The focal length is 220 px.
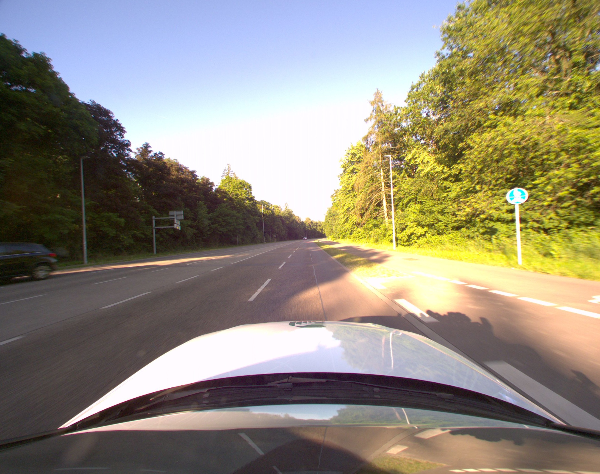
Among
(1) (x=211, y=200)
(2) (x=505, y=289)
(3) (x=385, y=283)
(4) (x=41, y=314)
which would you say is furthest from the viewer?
(1) (x=211, y=200)

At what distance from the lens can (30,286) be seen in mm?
8117

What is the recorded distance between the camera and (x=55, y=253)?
10.1 metres

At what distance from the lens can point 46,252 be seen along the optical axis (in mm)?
10229

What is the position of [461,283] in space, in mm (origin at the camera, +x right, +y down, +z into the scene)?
(4583, 1366, 6524)

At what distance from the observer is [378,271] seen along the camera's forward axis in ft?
31.2

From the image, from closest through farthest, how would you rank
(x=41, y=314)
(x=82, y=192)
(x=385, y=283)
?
(x=41, y=314)
(x=385, y=283)
(x=82, y=192)

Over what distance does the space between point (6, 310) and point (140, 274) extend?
5.35 metres

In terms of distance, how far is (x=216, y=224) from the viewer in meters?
41.6

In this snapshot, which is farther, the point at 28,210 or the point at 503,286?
the point at 28,210

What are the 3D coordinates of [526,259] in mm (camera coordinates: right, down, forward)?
(8838, 951, 8948)

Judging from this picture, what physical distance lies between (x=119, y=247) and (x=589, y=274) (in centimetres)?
3172

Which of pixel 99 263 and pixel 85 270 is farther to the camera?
pixel 99 263

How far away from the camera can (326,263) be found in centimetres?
1309

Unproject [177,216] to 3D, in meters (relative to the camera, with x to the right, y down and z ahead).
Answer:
(-15.32, -2.36, 27.22)

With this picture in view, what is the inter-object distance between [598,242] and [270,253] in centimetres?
1964

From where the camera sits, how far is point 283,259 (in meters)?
15.9

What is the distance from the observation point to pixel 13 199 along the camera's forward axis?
1474cm

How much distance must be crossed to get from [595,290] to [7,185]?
26.9 m

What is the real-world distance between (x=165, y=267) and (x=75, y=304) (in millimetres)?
7967

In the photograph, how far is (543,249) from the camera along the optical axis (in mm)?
9903

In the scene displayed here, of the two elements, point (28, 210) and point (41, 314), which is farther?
point (28, 210)

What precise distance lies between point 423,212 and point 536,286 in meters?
14.7
